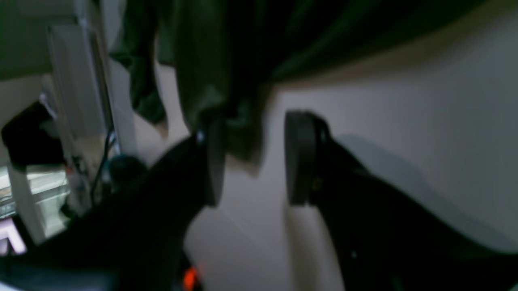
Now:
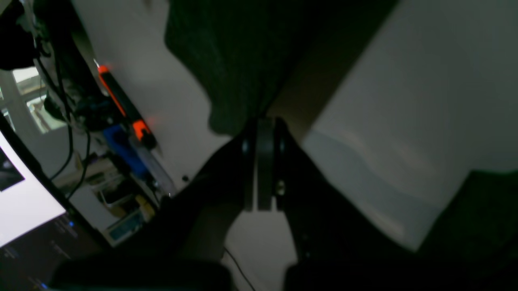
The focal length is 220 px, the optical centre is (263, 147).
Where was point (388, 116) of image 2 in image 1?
out of view
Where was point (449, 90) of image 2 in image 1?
out of view
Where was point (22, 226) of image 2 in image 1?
out of view
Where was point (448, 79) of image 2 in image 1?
out of view
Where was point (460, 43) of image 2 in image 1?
out of view
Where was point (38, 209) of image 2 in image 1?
out of view
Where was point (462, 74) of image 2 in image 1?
out of view
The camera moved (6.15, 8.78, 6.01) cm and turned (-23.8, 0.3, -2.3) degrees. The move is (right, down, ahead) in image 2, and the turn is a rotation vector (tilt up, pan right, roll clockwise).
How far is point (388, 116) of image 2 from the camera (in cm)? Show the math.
Match in image 1: out of view, so can't triangulate
Depth ≈ 8.8 cm
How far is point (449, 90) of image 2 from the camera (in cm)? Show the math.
Match in image 1: out of view, so can't triangulate
Depth ≈ 7.0 cm
